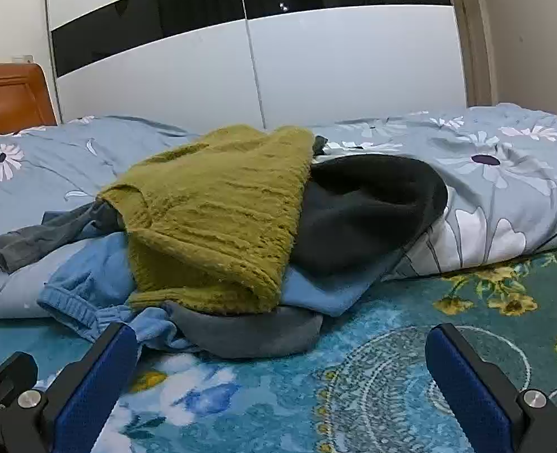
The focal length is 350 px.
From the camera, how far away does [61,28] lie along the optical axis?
4.417ft

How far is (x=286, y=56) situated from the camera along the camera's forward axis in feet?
4.69

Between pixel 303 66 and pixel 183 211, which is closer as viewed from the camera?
pixel 183 211

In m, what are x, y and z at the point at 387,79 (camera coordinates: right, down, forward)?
(0.510, -0.690, 1.452)

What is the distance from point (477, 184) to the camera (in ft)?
1.08

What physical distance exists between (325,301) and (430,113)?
1.10 m

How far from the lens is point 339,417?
0.596 ft

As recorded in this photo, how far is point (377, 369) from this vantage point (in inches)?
8.33

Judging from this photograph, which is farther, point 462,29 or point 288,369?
point 462,29

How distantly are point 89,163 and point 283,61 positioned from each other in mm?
981

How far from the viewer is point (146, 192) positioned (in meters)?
0.35

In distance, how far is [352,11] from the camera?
134.0cm

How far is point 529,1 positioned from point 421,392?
299.3cm

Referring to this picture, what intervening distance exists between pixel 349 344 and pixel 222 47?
152.1cm

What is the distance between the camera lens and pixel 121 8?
1327mm

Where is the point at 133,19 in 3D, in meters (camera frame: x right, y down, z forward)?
(-0.710, -1.010, 1.354)

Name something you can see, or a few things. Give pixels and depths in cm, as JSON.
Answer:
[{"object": "olive sweater", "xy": [219, 217], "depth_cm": 28.3}]

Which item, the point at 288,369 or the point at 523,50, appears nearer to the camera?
the point at 288,369
